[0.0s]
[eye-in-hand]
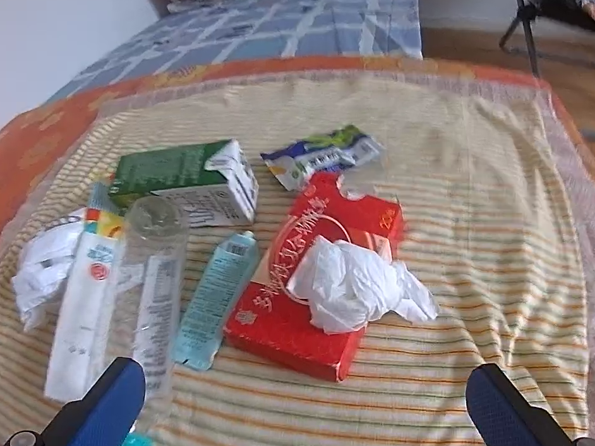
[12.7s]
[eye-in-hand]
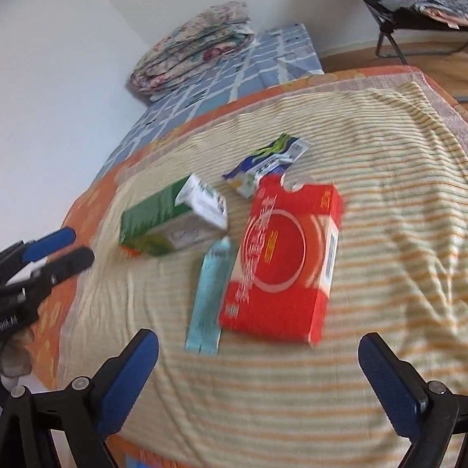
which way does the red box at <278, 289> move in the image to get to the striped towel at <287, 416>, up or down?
down

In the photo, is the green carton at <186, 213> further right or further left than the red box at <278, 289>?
left

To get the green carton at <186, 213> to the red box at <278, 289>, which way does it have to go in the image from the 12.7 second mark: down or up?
down

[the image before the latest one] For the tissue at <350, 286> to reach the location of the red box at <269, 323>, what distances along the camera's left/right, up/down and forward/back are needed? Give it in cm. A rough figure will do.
4 left, then 2 down, then 3 forward

